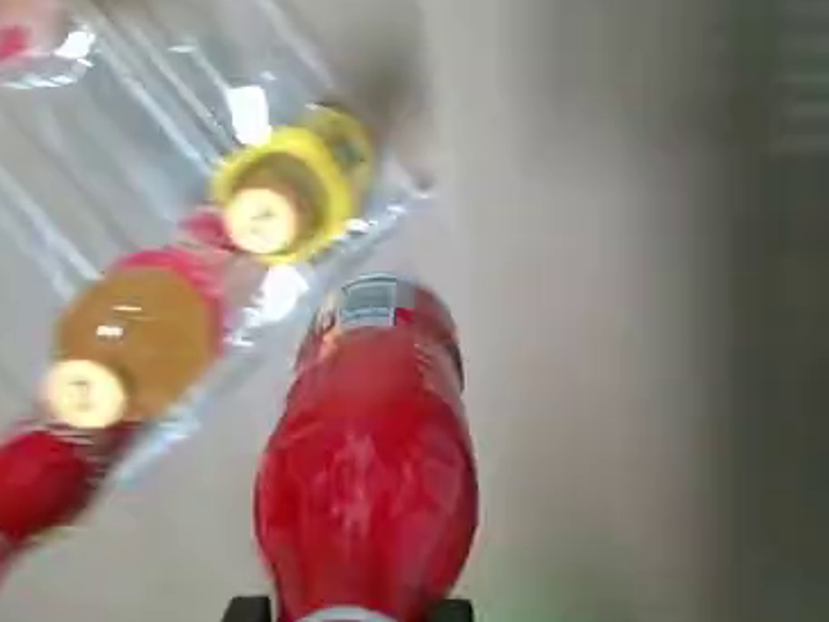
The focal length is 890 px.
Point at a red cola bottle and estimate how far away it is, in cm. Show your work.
Pixel: (367, 475)
Endpoints: (265, 552), (468, 552)
Apparent span = 468 - 265 = 203 px
Real span ≈ 3.8 cm
Distance from the camera = focal length × real span / apparent span = 890 × 3.8 / 203 = 16.7 cm
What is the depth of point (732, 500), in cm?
66.4
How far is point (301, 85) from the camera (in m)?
0.574
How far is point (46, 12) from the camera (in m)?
0.478
